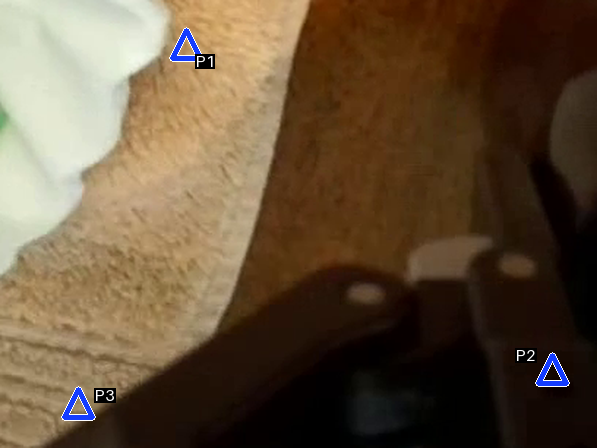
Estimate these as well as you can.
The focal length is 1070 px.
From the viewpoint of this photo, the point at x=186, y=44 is 25 centimetres away.
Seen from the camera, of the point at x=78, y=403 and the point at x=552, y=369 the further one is the point at x=78, y=403.
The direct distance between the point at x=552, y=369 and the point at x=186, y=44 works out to 16 centimetres.
